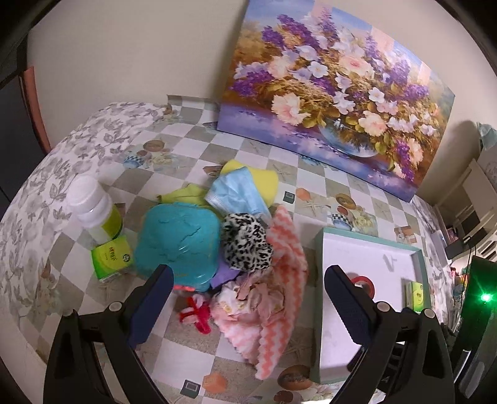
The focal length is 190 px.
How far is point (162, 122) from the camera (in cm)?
42.4
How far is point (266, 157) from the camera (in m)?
0.396
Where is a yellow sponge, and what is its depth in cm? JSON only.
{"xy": [264, 180], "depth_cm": 30.9}
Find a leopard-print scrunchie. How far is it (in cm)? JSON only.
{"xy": [247, 246], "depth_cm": 16.2}
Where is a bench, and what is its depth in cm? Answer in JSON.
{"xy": [92, 149], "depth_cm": 33.4}
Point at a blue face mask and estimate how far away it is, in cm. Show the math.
Position in the image: (237, 193)
Endpoints: (219, 212), (259, 193)
Apparent size = √((259 − 219)² + (212 − 193)²) = 44 px
Physical size ≈ 6.2 cm
Distance = focal length × physical size ÷ apparent size = 190 × 6.2 ÷ 44 = 26.8 cm
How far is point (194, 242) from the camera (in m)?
0.169
